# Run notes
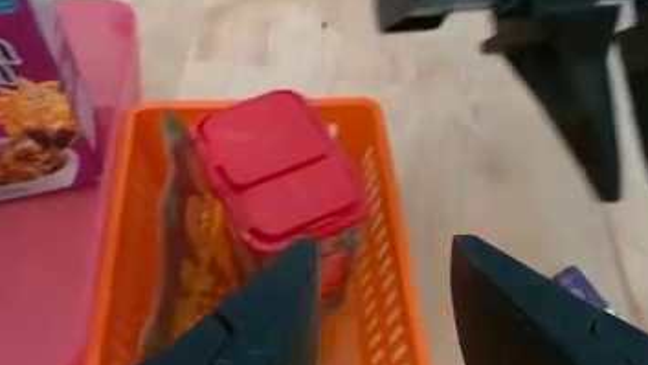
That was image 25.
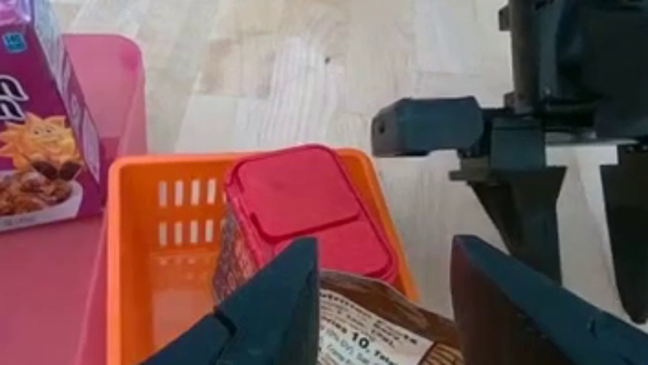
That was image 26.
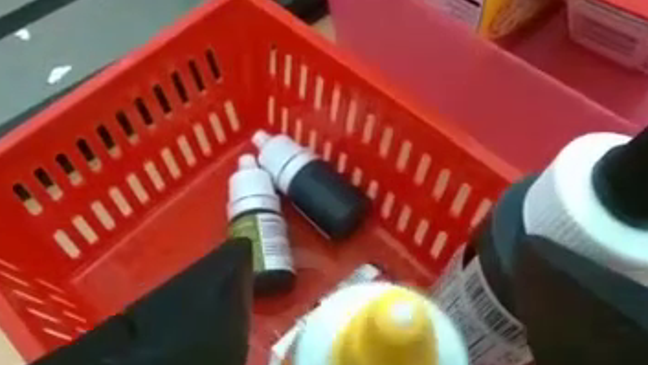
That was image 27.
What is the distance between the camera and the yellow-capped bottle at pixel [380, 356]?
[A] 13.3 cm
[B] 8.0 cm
[B]
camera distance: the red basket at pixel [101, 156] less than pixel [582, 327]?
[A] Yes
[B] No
[B]
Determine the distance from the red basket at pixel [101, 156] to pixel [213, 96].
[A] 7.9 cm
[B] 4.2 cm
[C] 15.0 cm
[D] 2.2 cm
[B]
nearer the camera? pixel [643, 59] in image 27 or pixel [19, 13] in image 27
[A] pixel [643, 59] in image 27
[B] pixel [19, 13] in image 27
[A]
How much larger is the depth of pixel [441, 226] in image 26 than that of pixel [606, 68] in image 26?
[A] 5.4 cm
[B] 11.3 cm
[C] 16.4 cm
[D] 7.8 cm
[B]
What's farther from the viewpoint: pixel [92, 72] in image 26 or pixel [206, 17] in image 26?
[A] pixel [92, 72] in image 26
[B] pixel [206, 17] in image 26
[B]
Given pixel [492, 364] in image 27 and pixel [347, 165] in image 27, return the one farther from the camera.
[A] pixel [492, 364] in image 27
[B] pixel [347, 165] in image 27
[B]
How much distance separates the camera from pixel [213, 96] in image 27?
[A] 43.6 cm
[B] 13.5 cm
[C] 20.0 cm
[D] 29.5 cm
[C]
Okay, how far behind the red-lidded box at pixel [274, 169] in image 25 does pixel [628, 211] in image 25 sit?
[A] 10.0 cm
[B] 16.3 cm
[A]
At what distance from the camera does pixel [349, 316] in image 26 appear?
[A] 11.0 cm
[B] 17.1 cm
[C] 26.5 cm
[B]
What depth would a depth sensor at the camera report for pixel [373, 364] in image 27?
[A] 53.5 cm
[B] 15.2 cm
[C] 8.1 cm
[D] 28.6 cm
[C]
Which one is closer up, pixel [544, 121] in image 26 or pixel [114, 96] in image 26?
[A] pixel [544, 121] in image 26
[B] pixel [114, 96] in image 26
[A]
